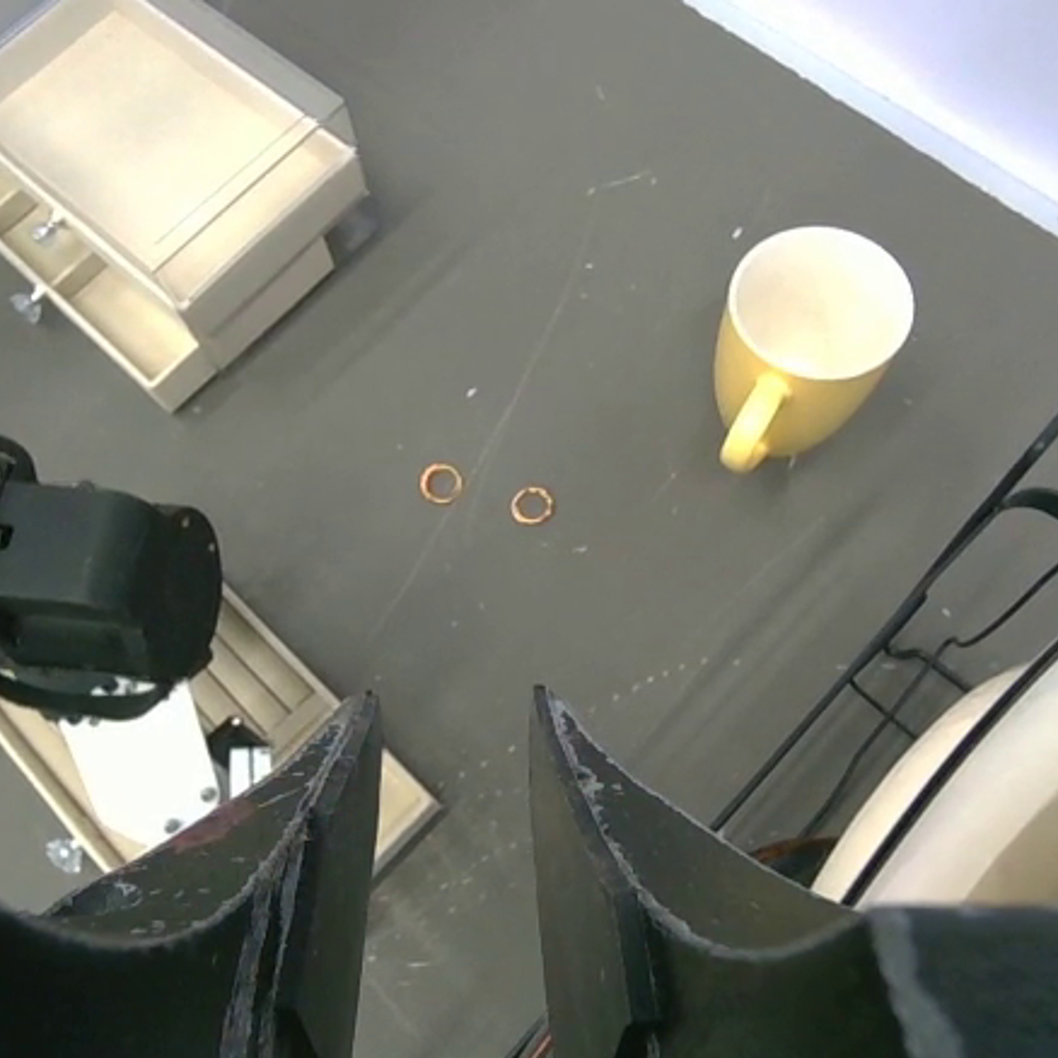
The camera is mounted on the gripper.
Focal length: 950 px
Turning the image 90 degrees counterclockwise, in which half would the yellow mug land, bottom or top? top
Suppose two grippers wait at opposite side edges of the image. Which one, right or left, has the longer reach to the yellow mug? left
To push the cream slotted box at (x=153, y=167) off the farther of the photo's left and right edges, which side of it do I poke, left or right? left
